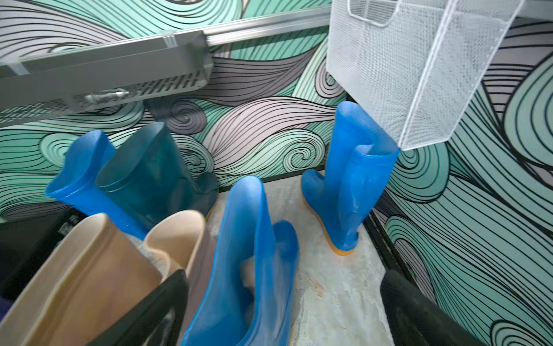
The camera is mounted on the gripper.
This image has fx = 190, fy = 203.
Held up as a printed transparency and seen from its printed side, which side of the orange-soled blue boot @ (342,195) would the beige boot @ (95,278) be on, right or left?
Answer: Left
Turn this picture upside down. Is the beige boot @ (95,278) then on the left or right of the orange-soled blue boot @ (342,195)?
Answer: Right
